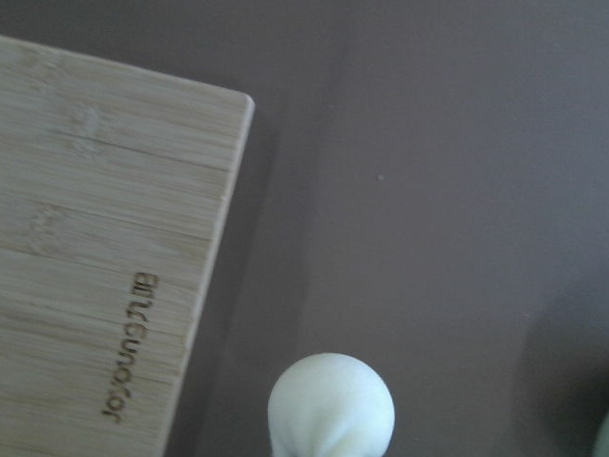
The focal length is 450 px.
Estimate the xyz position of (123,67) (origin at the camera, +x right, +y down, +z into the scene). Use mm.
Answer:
(-74, -67, 185)

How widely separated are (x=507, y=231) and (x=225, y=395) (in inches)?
6.23

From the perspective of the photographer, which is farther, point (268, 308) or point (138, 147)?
point (268, 308)

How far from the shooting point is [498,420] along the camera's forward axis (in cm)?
22.7

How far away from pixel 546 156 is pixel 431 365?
0.116 m

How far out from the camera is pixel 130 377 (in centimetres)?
19.7

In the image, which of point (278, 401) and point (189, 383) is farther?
point (189, 383)

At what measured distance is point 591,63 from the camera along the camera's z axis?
0.687ft

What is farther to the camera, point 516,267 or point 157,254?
point 516,267

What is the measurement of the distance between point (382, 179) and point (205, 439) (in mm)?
153

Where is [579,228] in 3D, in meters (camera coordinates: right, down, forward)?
(0.134, 0.000, 0.219)

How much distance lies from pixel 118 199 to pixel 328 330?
4.44 inches

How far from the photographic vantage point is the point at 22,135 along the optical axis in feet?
0.607

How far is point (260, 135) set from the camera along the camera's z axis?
0.206 m

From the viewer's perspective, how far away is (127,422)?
0.199 m

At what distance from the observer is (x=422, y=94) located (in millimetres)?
207

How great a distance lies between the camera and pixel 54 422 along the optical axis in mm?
197

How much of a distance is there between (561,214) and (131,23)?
21.9 centimetres

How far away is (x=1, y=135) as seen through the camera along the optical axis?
0.606 ft

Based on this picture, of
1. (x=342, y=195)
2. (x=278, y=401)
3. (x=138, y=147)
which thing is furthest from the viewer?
(x=342, y=195)

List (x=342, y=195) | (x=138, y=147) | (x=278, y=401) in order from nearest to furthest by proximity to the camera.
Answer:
1. (x=278, y=401)
2. (x=138, y=147)
3. (x=342, y=195)

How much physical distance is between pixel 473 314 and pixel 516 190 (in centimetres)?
6.4

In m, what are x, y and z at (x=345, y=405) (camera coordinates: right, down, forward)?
(0.014, 0.059, 0.149)
